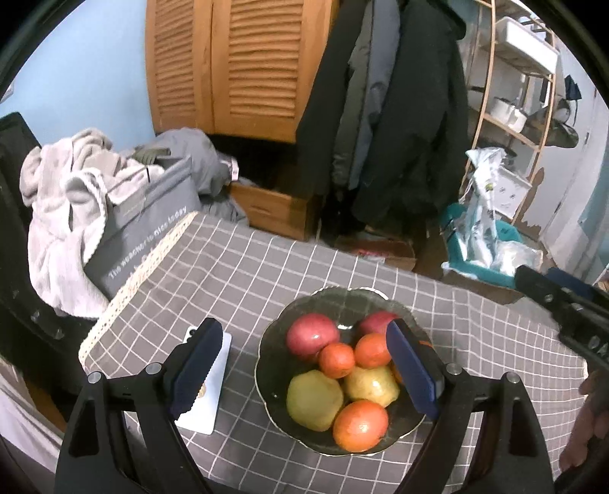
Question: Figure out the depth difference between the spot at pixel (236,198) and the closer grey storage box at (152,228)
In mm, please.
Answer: 499

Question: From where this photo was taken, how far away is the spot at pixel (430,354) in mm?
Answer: 76

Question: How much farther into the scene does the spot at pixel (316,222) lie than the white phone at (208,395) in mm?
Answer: 691

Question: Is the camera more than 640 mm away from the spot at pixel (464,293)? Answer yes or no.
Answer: no

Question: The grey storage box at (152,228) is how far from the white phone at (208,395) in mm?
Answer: 334

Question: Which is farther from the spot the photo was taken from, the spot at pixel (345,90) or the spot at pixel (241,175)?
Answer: spot at pixel (241,175)

